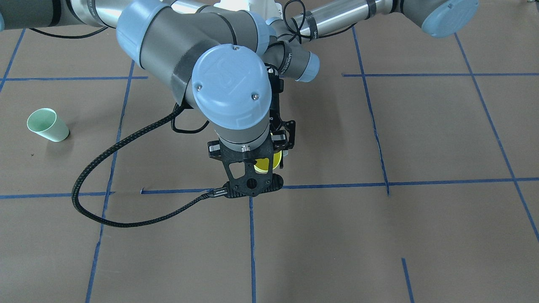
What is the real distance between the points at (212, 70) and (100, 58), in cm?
93.5
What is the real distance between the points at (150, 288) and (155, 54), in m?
0.629
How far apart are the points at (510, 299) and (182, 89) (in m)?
0.946
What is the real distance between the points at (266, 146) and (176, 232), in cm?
49.2
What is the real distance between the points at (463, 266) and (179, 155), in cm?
84.6
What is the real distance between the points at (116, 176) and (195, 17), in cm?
64.0
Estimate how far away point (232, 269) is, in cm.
74.8
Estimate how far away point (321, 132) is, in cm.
92.0
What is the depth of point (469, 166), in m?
0.889
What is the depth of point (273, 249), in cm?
76.9
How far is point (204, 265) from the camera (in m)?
0.749
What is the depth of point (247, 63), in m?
0.275
